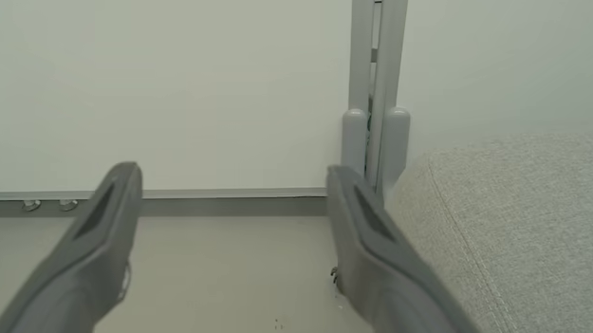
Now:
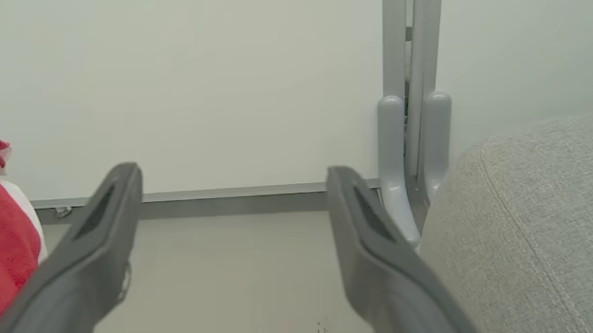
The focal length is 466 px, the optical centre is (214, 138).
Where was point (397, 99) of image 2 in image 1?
[361, 112]
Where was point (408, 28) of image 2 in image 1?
[373, 50]
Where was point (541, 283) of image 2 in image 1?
[471, 269]
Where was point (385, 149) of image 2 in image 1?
[348, 157]
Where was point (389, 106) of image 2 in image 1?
[353, 118]
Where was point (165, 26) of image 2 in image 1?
[147, 28]
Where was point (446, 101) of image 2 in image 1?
[405, 116]
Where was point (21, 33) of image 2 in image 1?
[5, 26]
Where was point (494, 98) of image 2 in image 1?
[449, 117]
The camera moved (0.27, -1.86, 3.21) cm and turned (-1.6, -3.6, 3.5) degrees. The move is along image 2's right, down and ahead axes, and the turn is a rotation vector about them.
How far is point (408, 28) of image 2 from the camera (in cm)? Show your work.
Same point in image 1: (373, 50)
Lens distortion: small
Without the rotation = (373, 50) rotated by (1.6, 3.6, -3.5) degrees = (401, 23)
Shift in x = 401 - 408 = -7 px, too small to triangulate
Depth ~ 68.2 cm
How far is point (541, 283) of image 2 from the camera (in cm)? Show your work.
Same point in image 1: (471, 269)
Lens distortion: small
Without the rotation = (471, 269) rotated by (1.6, 3.6, -3.5) degrees = (516, 243)
Shift in y = 243 - 283 = -40 px
Pixels from centre = 243 - 138 = 105 px
Depth = (focal length * move down - pixels from centre * move ahead) / shift = (466 * (-1.86) - 105 * 3.21) / (-40) = (-866.76 - 337.05) / (-40) = -1203.81 / (-40) = 30.1 cm
